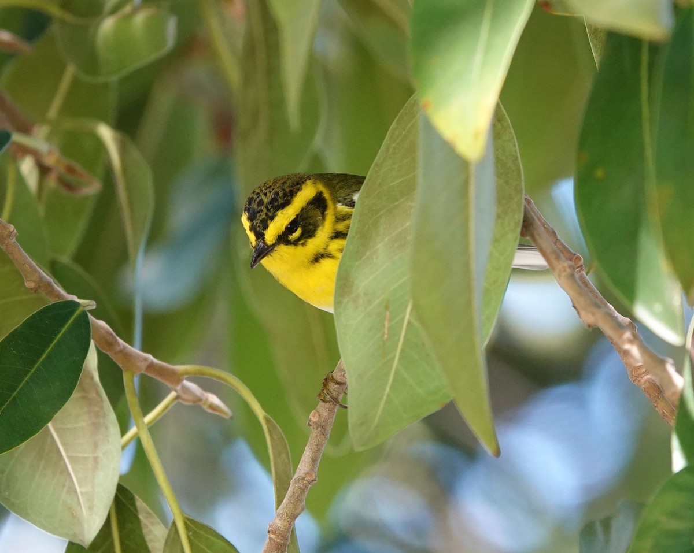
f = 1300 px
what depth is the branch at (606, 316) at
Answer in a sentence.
From the lens, the branch at (606, 316) is about 15.0 inches away.
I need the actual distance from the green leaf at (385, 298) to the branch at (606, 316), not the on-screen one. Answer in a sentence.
The 3D distance between the green leaf at (385, 298) and the branch at (606, 316) comes to 3.7 inches.
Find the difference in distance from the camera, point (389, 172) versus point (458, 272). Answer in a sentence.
The offset in depth of point (389, 172) relative to point (458, 272) is 2.7 inches.
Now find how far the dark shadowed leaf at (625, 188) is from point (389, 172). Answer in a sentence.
The distance separating point (389, 172) and the dark shadowed leaf at (625, 188) is roughly 3.2 inches.
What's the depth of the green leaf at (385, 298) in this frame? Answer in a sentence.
The green leaf at (385, 298) lies at roughly 17.7 inches from the camera.
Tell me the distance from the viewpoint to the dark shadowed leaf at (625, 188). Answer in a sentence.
The dark shadowed leaf at (625, 188) appears at a camera distance of 16.3 inches.
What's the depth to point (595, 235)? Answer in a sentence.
Seen from the camera, point (595, 235) lies at a depth of 16.0 inches.
